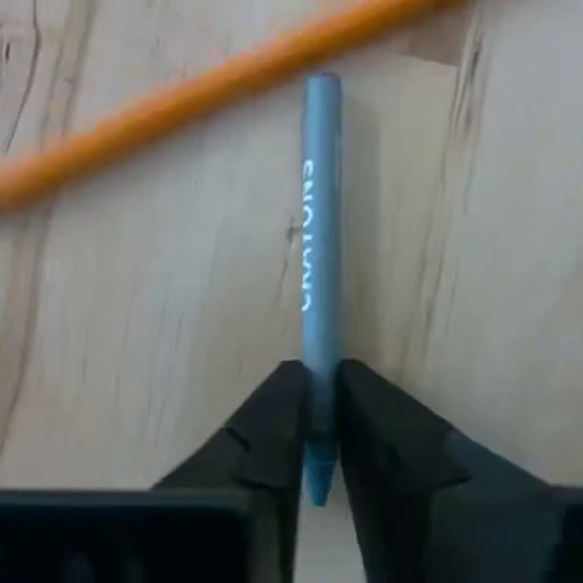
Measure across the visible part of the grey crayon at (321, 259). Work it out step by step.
Physical size ~ 8.2 cm
Edges: (321, 75), (321, 504)
Size in pixels = 504 - 75 = 429 px
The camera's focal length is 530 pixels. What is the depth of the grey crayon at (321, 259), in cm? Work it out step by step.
Distance from the camera = focal length * physical size / size in pixels = 530 * 8.2 / 429 = 10.1 cm
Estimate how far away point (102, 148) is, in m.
0.104
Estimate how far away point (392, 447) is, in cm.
7.0
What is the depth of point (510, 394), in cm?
10.3
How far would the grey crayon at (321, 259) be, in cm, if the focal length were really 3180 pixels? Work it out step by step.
Distance from the camera = focal length * physical size / size in pixels = 3180 * 8.2 / 429 = 60.8 cm
